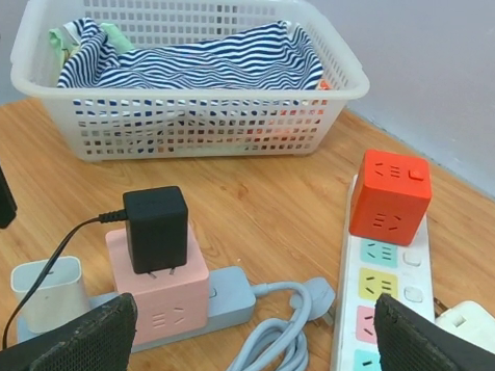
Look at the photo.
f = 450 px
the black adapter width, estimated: 0.035 metres.
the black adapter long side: 0.052 metres.
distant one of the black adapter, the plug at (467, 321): The plug.
